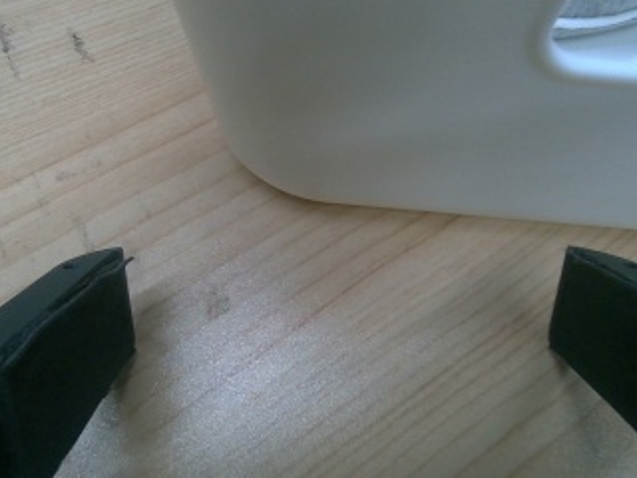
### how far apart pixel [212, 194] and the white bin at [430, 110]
6.0 cm.

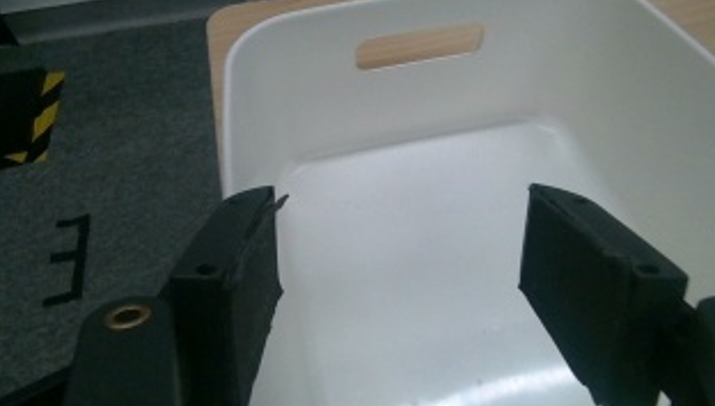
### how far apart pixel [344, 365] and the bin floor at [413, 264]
6.4 cm.

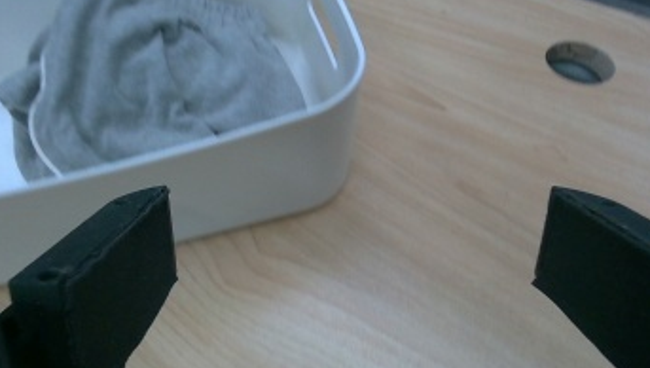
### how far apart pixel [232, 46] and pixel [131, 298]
22.7 cm.

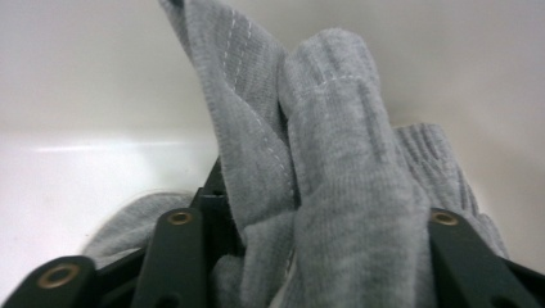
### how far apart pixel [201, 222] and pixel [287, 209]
2.3 cm.

